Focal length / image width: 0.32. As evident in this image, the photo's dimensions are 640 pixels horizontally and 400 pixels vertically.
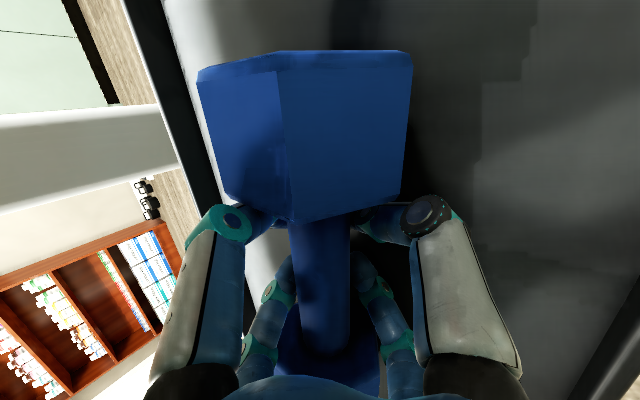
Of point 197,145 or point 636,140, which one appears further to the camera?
point 197,145

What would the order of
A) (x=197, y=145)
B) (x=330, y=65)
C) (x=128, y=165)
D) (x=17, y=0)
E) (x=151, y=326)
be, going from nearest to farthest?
(x=330, y=65), (x=197, y=145), (x=128, y=165), (x=17, y=0), (x=151, y=326)

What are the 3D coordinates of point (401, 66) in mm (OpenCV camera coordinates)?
(20, -33, 56)

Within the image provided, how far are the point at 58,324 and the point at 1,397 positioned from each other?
2.041 feet

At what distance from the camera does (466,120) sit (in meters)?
0.079

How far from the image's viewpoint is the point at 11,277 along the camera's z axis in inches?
63.37

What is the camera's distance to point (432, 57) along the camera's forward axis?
0.256 ft

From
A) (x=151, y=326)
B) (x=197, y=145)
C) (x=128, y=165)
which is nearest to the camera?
(x=197, y=145)

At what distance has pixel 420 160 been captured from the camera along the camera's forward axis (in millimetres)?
93

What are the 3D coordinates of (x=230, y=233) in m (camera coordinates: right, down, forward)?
(-0.026, 0.010, 0.066)

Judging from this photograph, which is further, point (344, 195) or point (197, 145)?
point (197, 145)

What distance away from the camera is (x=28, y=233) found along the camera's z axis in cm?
171.8

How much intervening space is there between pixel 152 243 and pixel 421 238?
2680 mm

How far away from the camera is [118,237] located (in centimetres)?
200.0

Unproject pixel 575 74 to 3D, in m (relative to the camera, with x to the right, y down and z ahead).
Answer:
(0.068, -0.033, 0.060)

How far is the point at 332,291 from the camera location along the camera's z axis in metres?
0.103

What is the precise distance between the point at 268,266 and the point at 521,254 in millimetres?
188

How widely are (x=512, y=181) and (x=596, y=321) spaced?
56mm

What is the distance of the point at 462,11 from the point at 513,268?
0.091 metres

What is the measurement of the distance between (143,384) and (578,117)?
16.792 feet

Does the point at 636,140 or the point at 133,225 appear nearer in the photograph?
the point at 636,140

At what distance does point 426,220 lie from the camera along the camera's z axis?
64 millimetres

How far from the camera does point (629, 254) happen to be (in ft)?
0.219
